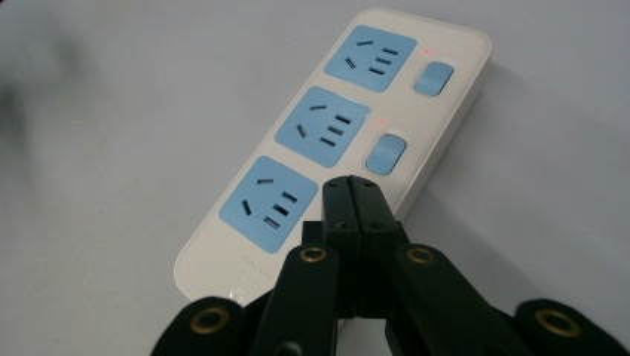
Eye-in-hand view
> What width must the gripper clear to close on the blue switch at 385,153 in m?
0.010 m.
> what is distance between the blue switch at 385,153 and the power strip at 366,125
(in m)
0.016 m.
